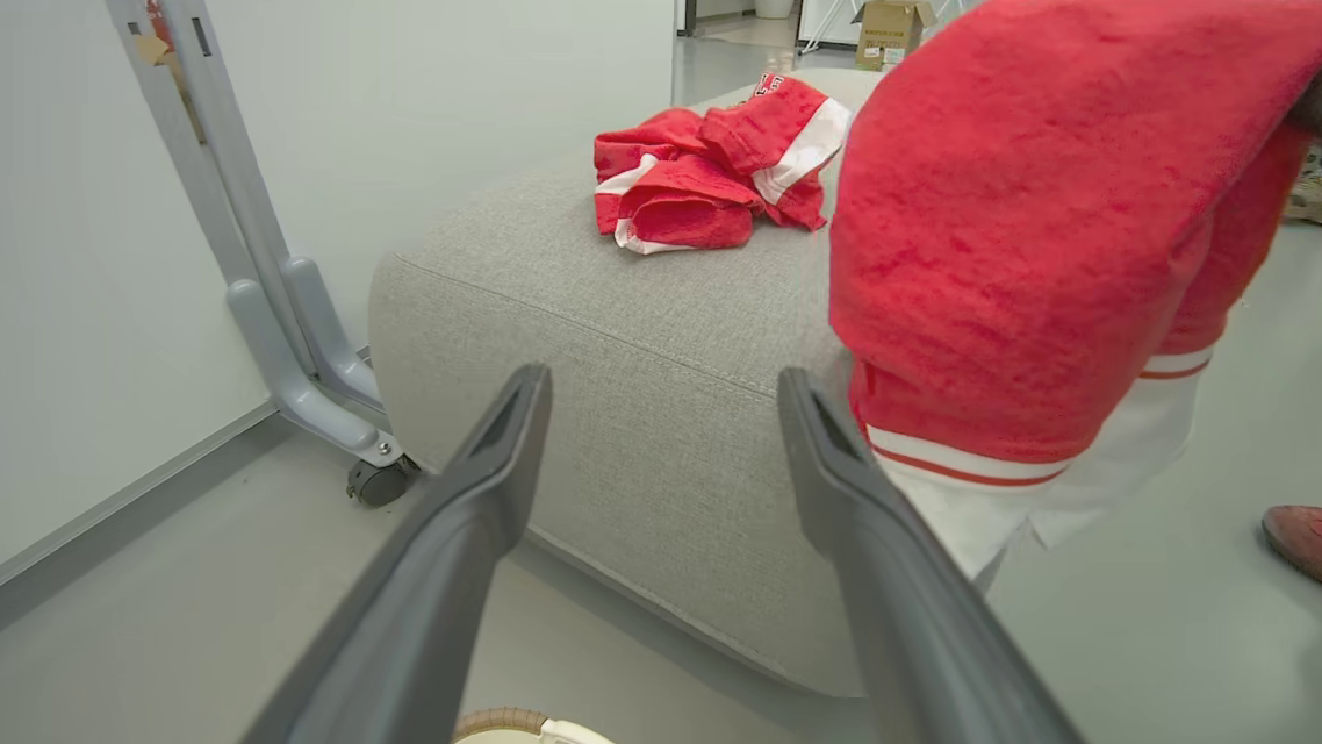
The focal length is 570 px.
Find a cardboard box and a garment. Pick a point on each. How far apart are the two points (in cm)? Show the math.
Cardboard box: at (897, 19), depth: about 276.2 cm
Garment: at (1072, 161), depth: about 15.6 cm
Offset across the image: about 194.7 cm
Depth offset = 276.2 - 15.6 = 260.6 cm
Straight-line distance = sqrt(offset across the image^2 + depth offset^2) = sqrt(194.7^2 + 260.6^2) = 325.3 cm
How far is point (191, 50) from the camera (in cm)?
52.7
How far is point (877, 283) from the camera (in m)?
0.189
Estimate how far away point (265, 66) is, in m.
0.586
